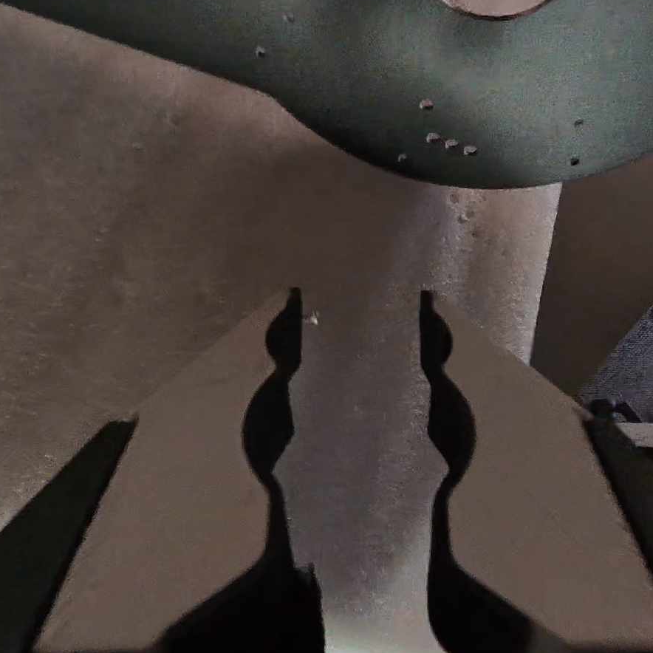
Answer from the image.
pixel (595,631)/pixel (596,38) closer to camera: Pixel (595,631)
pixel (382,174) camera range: 0.206 m
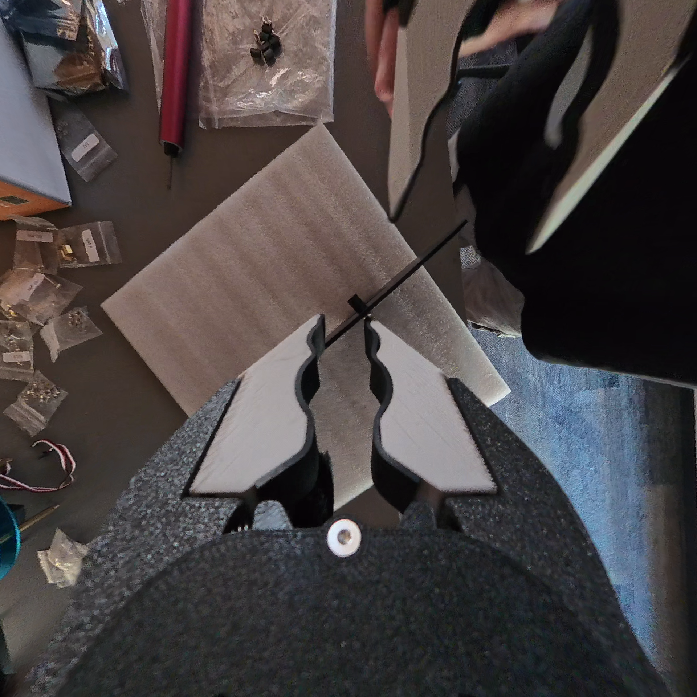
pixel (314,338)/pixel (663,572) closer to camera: Pixel (314,338)
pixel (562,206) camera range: 0.122 m
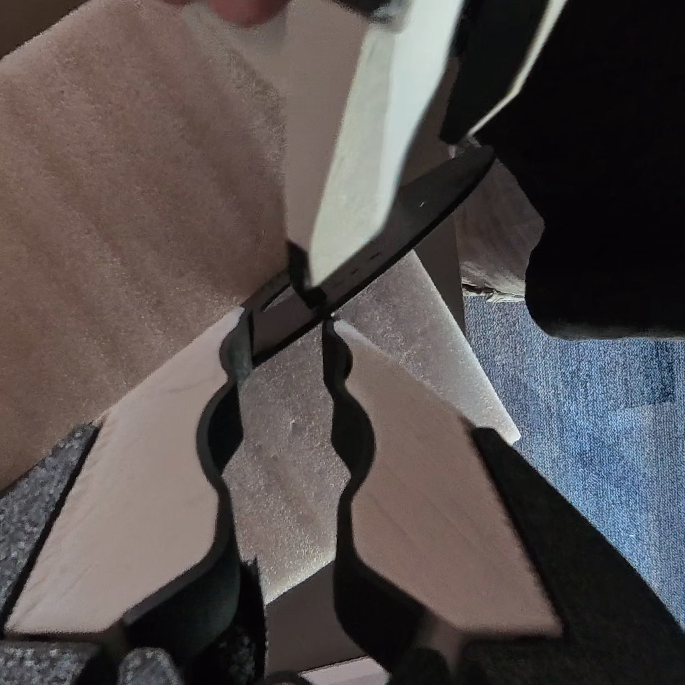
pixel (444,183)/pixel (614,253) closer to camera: Pixel (444,183)
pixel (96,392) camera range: 0.271 m
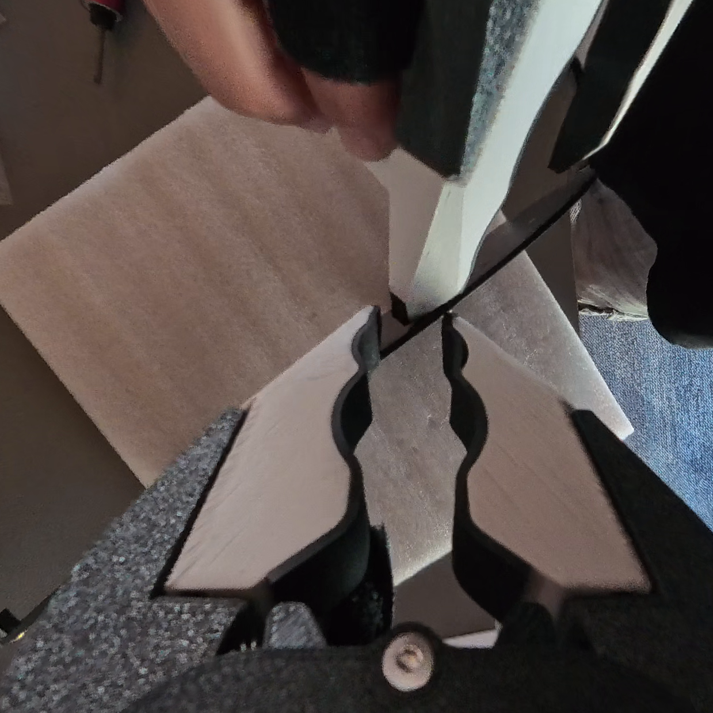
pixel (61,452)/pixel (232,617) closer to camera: Pixel (232,617)
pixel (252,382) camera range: 0.298 m
